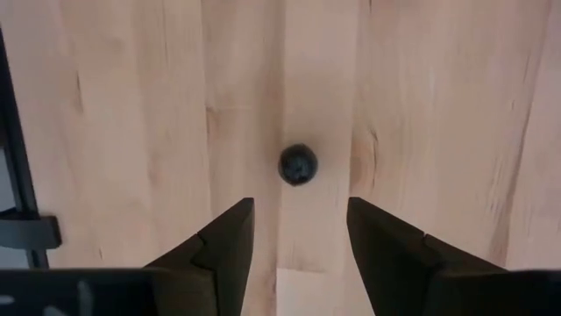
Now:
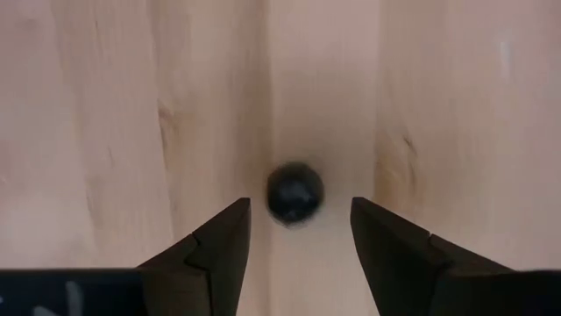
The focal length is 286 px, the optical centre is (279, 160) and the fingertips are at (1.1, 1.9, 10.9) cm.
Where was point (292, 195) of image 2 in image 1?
[296, 166]
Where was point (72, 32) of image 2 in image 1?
[147, 50]
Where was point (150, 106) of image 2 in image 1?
[199, 104]
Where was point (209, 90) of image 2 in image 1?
[242, 91]
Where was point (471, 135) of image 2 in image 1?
[413, 130]
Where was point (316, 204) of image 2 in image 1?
[312, 172]
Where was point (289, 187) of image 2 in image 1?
[295, 160]
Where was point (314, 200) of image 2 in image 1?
[310, 170]
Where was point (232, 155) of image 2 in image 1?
[255, 138]
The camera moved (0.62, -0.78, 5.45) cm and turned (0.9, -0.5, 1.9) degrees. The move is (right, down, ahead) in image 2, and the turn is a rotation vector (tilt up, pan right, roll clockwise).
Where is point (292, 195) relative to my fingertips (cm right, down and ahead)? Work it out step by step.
Match in image 1: (296, 166)
Lens distortion: small
Corrected for the turn = (296, 166) rotated by (-0.9, 0.5, -1.9) degrees = (299, 170)
Parallax in y = 170 - 195 = -25 px
Pixels from centre = 170 - 160 = 10 px
Depth = (focal length * move down - pixels from centre * move ahead) / parallax = (286 * (-0.78) - 10 * 5.45) / (-25) = (-223.08 - 54.5) / (-25) = -277.58 / (-25) = 11.1 cm
Right of the camera = (x - centre x) * depth / focal length = (292 - 279) * 11.1 / 286 = 0.5 cm
Down from the camera = (y - centre y) * depth / focal length = (195 - 160) * 11.1 / 286 = 1.4 cm
Offset = (right, down, depth) - fingertips = (0.5, 1.4, 11.1) - (1.1, 1.9, 10.9) = (-0.6, -0.5, 0.2) cm
Between the fingers? yes
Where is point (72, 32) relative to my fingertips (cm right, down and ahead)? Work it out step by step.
Match in image 1: (147, 50)
Lens distortion: small
Corrected for the turn = (147, 50) rotated by (-0.9, 0.5, -1.9) degrees = (147, 60)
Parallax in x = 147 - 72 = 75 px
Pixels from centre = 147 - 279 = -132 px
Depth = (focal length * move right - pixels from centre * move ahead) / parallax = (286 * 0.62 - (-132) * 5.45) / 75 = (177.32 - (-719.4)) / 75 = 896.72 / 75 = 12.0 cm
Right of the camera = (x - centre x) * depth / focal length = (72 - 279) * 12.0 / 286 = -8.7 cm
Down from the camera = (y - centre y) * depth / focal length = (32 - 160) * 12.0 / 286 = -5.4 cm
Offset = (right, down, depth) - fingertips = (-8.7, -5.4, 12.0) - (1.1, 1.9, 10.9) = (-9.8, -7.3, 1.1) cm
Between the fingers? no
